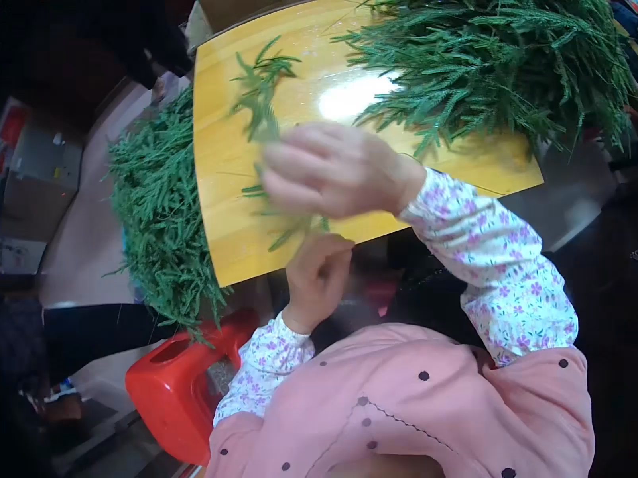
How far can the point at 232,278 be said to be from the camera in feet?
1.223

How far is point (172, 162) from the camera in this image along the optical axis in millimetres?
514

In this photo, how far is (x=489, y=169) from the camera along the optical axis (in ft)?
1.038

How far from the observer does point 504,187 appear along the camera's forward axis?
0.311m

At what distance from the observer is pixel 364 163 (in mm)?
168

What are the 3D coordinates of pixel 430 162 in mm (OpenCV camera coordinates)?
(166, -119, 335)

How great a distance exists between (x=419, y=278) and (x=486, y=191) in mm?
192

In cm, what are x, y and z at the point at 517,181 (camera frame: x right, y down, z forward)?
(32.9, -10.1, 30.7)

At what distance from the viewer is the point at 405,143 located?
345mm

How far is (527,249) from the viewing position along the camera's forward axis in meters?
0.187

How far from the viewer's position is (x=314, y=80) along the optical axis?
0.360m

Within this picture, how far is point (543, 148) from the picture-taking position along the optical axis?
68.5cm

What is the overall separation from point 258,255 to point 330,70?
33.9 cm

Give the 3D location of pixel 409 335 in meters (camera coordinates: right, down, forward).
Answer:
(0.126, 0.139, 0.315)
